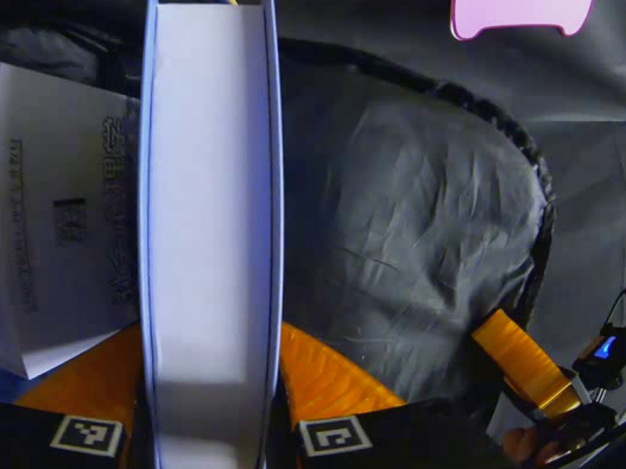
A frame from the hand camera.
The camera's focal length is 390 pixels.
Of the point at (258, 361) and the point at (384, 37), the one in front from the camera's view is the point at (258, 361).
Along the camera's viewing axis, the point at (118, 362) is 103 millimeters out.
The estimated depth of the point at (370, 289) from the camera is 181 millimeters.
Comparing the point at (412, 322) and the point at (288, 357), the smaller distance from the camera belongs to the point at (288, 357).
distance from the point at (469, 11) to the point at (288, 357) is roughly 572 millimeters
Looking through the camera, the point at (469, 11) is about 436 millimeters away.
